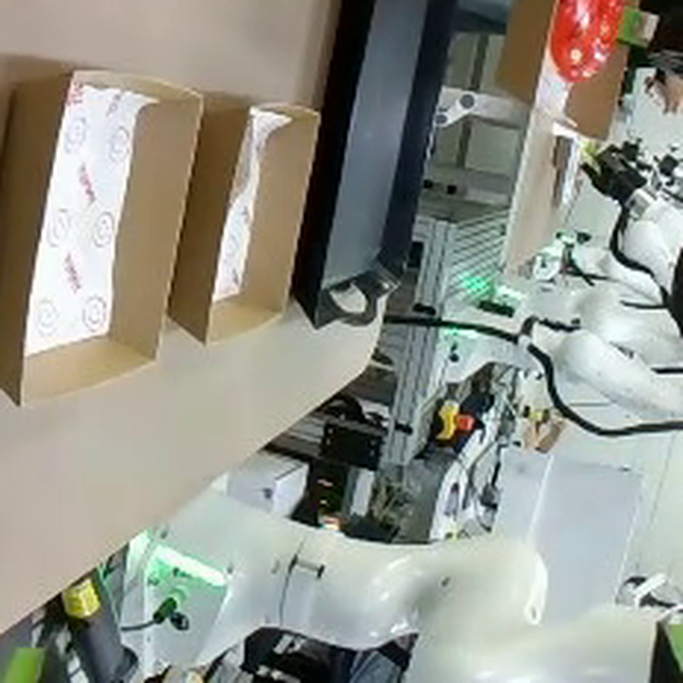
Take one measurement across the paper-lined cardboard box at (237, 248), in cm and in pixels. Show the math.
Actual span ≈ 15.1 cm
Opposite edges: (222, 337), (263, 105)
Apparent span = sqrt((263 - 222)^2 + (337 - 105)^2) = 236 px
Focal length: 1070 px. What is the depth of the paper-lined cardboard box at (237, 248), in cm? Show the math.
Distance from the camera = focal length * actual span / apparent span = 1070 * 15.1 / 236 = 68.5 cm
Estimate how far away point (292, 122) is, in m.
0.72
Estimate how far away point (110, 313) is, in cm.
55.1
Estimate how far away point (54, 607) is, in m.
0.87
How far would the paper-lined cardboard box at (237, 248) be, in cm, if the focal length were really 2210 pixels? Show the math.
Distance from the camera = focal length * actual span / apparent span = 2210 * 15.1 / 236 = 141.4 cm
